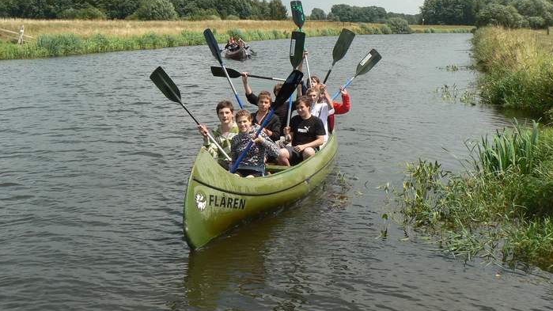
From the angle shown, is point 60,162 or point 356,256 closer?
point 356,256

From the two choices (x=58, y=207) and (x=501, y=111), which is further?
(x=501, y=111)

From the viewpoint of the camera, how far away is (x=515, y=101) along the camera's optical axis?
15.1 metres

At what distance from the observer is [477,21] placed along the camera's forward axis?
60093 millimetres

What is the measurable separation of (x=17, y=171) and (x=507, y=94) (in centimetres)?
1305

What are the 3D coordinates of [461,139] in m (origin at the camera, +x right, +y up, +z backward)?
(4.12, 0.35, -12.35)

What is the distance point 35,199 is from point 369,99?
12.8 m

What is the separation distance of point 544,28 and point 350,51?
25.1 m

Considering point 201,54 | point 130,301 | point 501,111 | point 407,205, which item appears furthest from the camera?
point 201,54

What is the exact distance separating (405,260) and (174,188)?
4231 mm

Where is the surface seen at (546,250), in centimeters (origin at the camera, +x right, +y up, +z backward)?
(295, -104, -607)

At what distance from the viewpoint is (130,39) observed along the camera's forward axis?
131 feet

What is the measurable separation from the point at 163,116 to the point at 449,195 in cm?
990

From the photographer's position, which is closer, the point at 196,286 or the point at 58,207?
the point at 196,286

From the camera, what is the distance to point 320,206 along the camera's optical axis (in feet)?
27.5

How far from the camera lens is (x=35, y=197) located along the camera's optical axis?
8.54m

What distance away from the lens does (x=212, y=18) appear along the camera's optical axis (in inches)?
2674

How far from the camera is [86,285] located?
5.73 metres

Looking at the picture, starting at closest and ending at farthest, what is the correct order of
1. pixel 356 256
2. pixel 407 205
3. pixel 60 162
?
pixel 356 256 < pixel 407 205 < pixel 60 162

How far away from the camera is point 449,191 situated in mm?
7732

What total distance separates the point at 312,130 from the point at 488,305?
14.8 feet

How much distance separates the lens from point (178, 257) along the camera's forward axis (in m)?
6.38

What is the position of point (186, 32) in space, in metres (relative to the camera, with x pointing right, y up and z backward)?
(-7.71, 10.48, -47.29)
